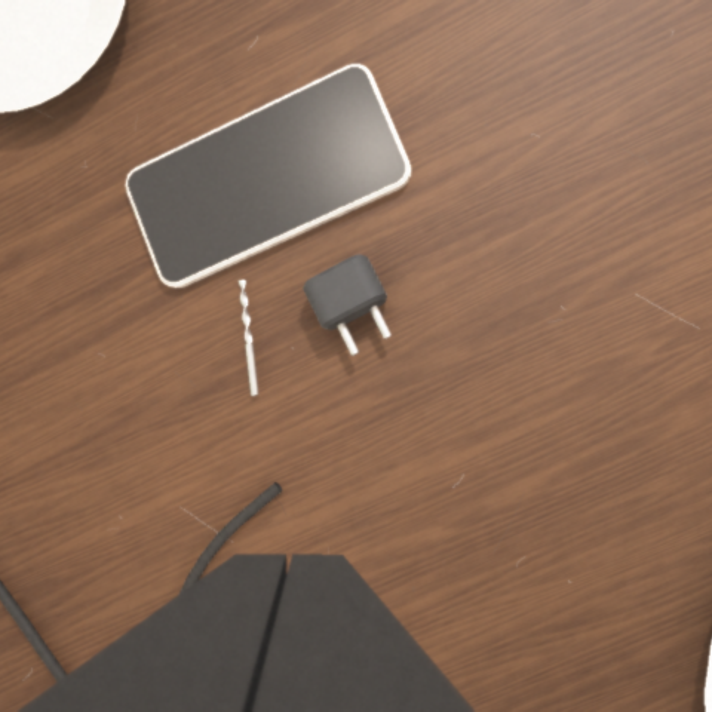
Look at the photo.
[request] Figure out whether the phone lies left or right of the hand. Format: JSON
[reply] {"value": "left"}
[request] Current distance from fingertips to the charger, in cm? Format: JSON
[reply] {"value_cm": 26.1}
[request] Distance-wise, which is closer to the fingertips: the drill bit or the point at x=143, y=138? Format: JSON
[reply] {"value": "drill bit"}
